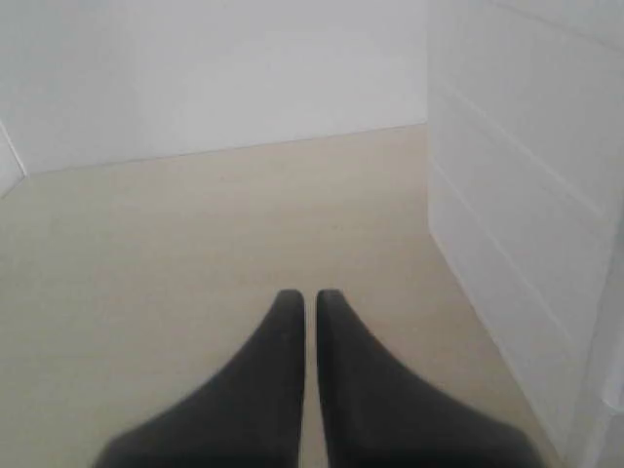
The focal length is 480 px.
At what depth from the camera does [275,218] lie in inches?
20.65

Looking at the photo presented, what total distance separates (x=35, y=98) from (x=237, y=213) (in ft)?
1.135

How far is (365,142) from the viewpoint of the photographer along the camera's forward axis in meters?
0.658

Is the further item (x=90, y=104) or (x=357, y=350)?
(x=90, y=104)

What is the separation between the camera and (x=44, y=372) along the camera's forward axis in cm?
37.5

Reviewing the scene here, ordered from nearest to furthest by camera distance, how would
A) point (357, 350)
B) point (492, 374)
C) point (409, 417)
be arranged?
1. point (409, 417)
2. point (357, 350)
3. point (492, 374)

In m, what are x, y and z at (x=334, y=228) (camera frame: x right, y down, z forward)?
(0.025, 0.017, 0.494)

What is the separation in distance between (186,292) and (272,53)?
0.349 metres

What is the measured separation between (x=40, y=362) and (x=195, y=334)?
123 mm

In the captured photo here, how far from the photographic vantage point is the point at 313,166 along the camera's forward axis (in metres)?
0.619

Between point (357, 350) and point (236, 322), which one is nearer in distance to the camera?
point (357, 350)

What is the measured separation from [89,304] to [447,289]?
1.039 feet

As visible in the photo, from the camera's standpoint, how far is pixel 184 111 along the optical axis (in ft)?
2.203

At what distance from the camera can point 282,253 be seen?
0.468 m

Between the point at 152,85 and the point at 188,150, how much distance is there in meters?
0.103

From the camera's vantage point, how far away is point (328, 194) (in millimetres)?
555

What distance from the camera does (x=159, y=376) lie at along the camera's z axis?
35.9 cm

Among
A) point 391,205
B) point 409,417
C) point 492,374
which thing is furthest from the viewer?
point 391,205

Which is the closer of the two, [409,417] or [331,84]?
[409,417]

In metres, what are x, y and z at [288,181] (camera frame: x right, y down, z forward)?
(-0.028, -0.038, 0.592)

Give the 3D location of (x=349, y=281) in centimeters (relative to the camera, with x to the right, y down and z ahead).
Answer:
(3.4, 6.1, 42.2)

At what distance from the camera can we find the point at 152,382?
1.165 feet

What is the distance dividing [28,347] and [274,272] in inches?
8.34
